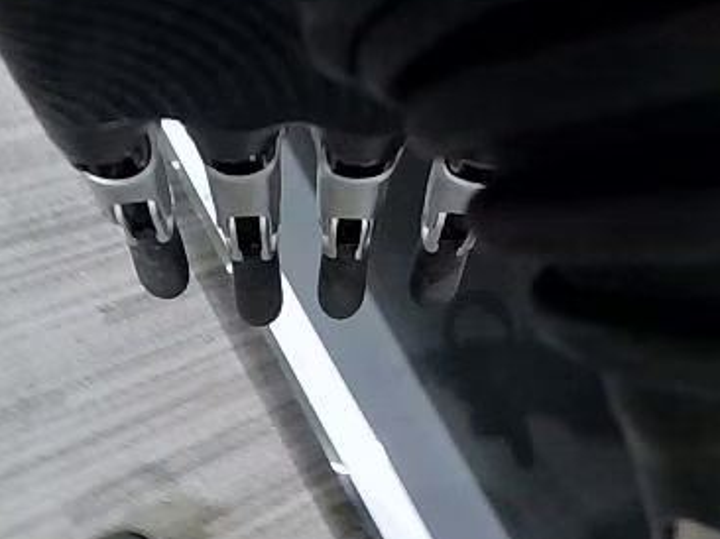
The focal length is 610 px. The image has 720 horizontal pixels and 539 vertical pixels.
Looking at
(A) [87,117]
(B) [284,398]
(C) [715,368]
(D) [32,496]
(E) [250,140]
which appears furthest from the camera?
(B) [284,398]

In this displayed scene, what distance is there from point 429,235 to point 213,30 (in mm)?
114

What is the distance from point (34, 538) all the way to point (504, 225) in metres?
0.548

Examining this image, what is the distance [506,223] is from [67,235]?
603mm

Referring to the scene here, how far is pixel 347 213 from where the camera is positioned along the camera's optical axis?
0.553 feet

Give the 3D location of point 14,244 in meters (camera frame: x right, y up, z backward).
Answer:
(-0.328, 0.025, -0.571)

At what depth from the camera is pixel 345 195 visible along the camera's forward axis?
160 millimetres

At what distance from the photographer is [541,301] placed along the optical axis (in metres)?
0.075

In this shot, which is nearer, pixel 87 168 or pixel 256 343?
pixel 87 168

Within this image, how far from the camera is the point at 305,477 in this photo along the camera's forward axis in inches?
22.49

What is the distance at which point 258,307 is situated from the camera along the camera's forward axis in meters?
0.203

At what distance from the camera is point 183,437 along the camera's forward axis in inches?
21.55

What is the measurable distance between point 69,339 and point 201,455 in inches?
6.49

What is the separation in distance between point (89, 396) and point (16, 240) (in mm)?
167

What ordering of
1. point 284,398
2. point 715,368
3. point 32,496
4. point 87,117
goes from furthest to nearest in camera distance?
point 284,398
point 32,496
point 87,117
point 715,368

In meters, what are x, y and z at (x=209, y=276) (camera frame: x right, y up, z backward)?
(-0.154, -0.007, -0.624)

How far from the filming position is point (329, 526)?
559mm

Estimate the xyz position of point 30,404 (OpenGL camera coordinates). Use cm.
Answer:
(-29.6, -11.8, -51.6)

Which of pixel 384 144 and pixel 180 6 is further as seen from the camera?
pixel 384 144

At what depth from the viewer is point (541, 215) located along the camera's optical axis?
0.066 m

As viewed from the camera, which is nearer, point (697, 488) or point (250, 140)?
point (697, 488)

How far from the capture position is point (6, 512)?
1.553ft

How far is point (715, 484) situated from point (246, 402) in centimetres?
54.7
